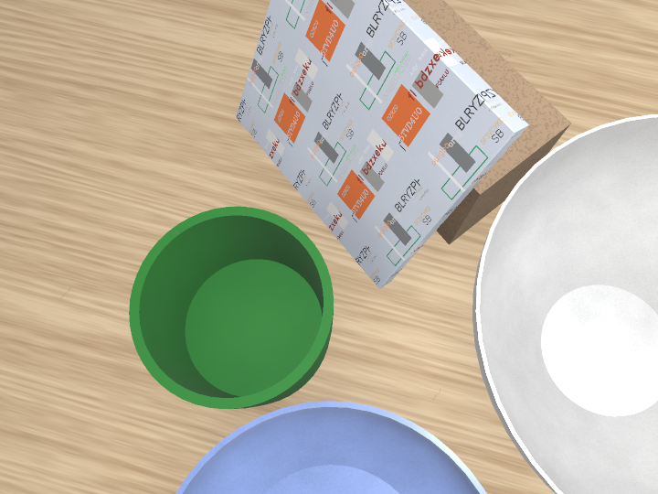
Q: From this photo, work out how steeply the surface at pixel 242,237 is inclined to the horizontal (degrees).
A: 88
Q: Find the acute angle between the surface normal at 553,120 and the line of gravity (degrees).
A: 0
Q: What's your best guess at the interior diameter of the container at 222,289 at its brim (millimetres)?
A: 73
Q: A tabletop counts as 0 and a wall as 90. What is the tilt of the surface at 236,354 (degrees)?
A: 0
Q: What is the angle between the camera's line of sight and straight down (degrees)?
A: 17
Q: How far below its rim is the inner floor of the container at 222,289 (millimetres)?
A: 60
